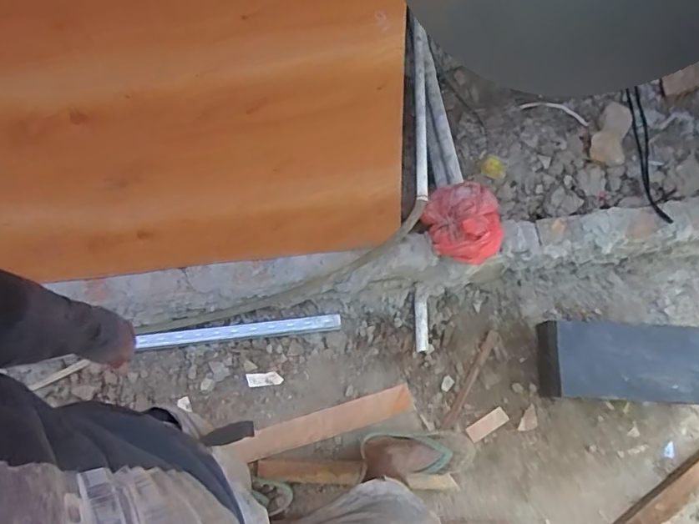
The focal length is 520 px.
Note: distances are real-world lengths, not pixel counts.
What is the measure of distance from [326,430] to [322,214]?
1.950 ft

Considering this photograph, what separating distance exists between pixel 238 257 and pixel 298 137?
1.217ft

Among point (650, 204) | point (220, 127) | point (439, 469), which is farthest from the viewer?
point (650, 204)

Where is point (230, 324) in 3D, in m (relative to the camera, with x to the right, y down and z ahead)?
(-0.326, 0.171, 1.435)

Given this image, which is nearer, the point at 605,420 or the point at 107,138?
the point at 107,138

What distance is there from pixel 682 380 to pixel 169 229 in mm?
1316

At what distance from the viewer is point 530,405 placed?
1.462 m

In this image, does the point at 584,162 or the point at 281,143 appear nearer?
the point at 281,143

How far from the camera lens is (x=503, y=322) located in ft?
5.021

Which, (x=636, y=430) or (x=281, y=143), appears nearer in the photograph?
(x=281, y=143)

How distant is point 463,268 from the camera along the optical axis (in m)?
1.311

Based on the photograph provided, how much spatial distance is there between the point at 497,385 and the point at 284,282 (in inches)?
26.33

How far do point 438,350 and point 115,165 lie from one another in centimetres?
94.3

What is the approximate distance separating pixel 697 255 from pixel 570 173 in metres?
0.488

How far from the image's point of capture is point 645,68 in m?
1.432

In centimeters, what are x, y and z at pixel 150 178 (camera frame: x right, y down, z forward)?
(-40.6, -17.1, 106.7)

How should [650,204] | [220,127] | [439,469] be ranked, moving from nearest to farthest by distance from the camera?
1. [220,127]
2. [439,469]
3. [650,204]

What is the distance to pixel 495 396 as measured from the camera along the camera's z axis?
1461 mm

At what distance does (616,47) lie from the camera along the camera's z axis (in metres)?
1.380

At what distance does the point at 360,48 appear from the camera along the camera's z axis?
866mm

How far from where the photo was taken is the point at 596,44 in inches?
54.19

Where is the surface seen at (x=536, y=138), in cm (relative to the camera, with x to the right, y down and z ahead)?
(51.6, -34.2, 145.2)

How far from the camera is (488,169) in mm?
1424
